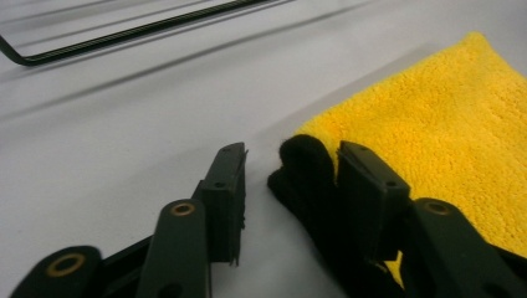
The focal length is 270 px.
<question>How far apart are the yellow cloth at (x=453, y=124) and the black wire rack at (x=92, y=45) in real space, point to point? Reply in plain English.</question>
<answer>Close to 179mm.</answer>
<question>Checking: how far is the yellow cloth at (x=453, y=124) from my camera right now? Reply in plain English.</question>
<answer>The yellow cloth at (x=453, y=124) sits about 127mm away.</answer>
